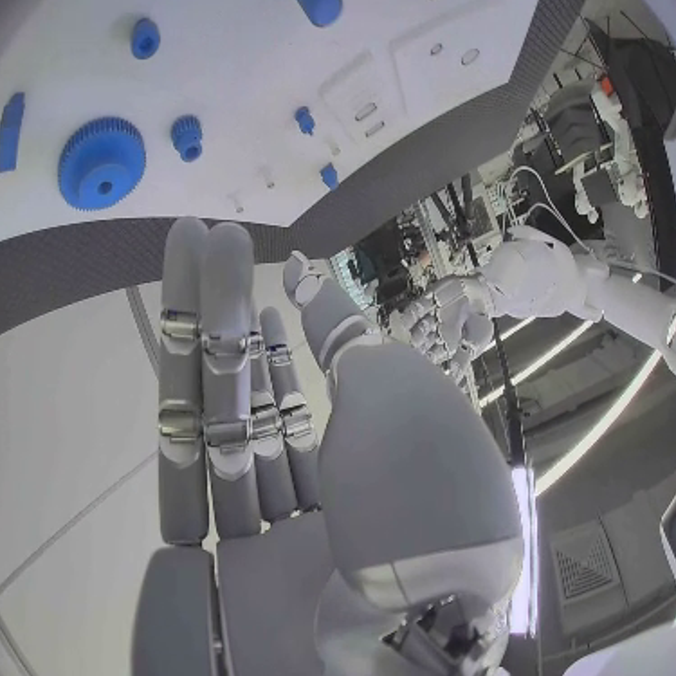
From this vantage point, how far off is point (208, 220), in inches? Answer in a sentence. The camera sees point (208, 220) at a depth of 10.0 in.
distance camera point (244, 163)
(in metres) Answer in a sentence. The depth of point (244, 163) is 0.213 m.
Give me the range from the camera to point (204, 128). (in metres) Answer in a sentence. From where the picture was taken, point (204, 128) is about 0.149 m away.
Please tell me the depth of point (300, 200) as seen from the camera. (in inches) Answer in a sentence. Looking through the camera, point (300, 200) is about 13.8 in away.
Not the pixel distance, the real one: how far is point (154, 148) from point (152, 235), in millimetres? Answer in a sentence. The straight-line distance between point (154, 148) and point (152, 235) is 109 mm.
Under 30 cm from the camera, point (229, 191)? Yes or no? Yes.
